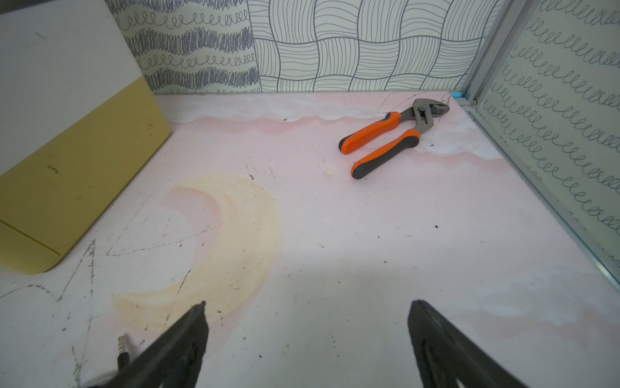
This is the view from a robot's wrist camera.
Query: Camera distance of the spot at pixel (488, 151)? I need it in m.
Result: 0.276 m
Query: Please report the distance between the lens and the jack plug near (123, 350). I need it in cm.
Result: 14.8 cm
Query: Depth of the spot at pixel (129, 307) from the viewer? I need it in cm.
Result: 16.6 cm
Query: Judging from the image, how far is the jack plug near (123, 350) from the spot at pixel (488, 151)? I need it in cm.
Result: 40.6 cm
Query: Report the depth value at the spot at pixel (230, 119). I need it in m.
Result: 0.328 m
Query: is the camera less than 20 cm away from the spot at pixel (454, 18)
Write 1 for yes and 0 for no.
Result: 0
